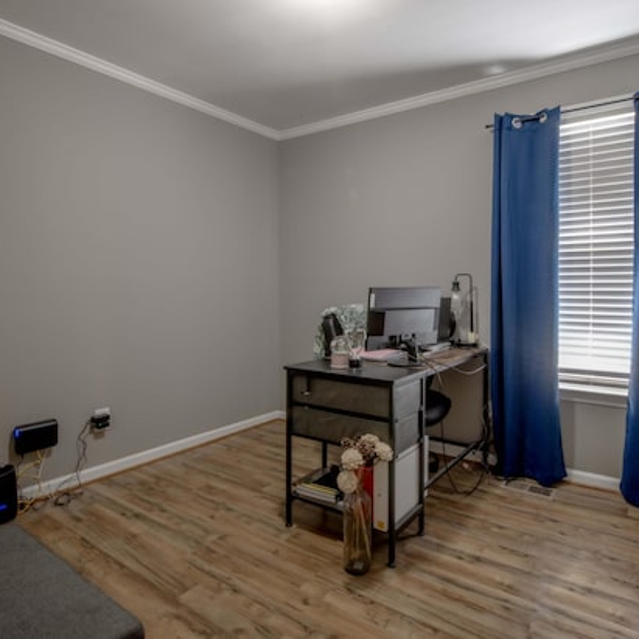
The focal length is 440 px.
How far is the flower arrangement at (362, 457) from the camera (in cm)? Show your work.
Edges: (386, 442), (338, 490)
Actual span ≈ 29.2 cm
Apparent span = sqrt((386 - 338)^2 + (490 - 442)^2) = 68 px
Depth = focal length * actual span / apparent span = 440 * 29.2 / 68 = 188.9 cm
